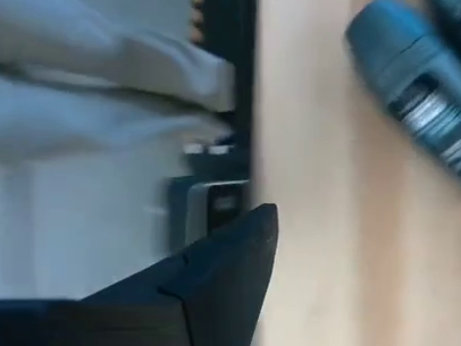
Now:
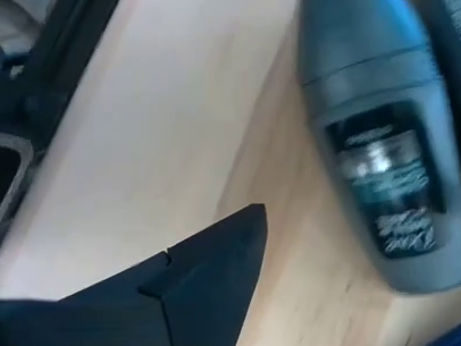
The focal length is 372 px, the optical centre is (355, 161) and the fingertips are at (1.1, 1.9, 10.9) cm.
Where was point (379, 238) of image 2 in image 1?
[448, 165]
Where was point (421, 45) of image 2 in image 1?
[424, 34]
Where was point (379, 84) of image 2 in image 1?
[407, 69]
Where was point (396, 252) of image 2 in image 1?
out of view
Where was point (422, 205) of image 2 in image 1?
out of view
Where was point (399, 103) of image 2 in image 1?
[422, 75]
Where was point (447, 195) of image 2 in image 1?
out of view
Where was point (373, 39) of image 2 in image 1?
[393, 44]
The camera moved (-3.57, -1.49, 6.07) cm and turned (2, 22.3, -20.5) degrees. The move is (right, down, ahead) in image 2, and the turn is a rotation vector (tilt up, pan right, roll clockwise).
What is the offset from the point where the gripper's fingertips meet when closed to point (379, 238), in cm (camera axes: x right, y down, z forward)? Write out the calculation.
Match in image 1: (448, 165)
Lens distortion: small
Corrected for the turn = (448, 165) rotated by (-2, -22.3, 20.5) degrees = (295, 184)
Parallax in x = 295 - 379 = -84 px
Pixels from centre = 295 - 355 = -60 px
Depth = (focal length * move right - pixels from centre * move ahead) / parallax = (372 * (-3.57) - (-60) * 6.07) / (-84) = (-1328.04 - (-364.2)) / (-84) = -963.84 / (-84) = 11.5 cm
Right of the camera = (x - centre x) * depth / focal length = (379 - 355) * 11.5 / 372 = 0.7 cm
Down from the camera = (y - centre y) * depth / focal length = (238 - 161) * 11.5 / 372 = 2.4 cm
From the fingertips = (right, down, depth) - fingertips = (0.7, 2.4, 11.5) - (1.1, 1.9, 10.9) = (-0.4, 0.5, 0.6) cm
Between the fingers? yes
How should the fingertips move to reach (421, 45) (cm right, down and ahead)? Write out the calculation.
Match in image 1: (424, 34)
Lens distortion: small
Corrected for the turn = (424, 34) rotated by (-2, -22.3, 20.5) degrees = (318, 56)
Parallax in x = 318 - 421 = -103 px
Pixels from centre = 318 - 355 = -37 px
Depth = (focal length * move right - pixels from centre * move ahead) / parallax = (372 * (-3.57) - (-37) * 6.07) / (-103) = (-1328.04 - (-224.59)) / (-103) = -1103.45 / (-103) = 10.7 cm
Right of the camera = (x - centre x) * depth / focal length = (421 - 355) * 10.7 / 372 = 1.9 cm
Down from the camera = (y - centre y) * depth / focal length = (45 - 161) * 10.7 / 372 = -3.3 cm
From the fingertips = (right, down, depth) - fingertips = (1.9, -3.3, 10.7) - (1.1, 1.9, 10.9) = (0.8, -5.2, -0.2) cm
Between the fingers? no
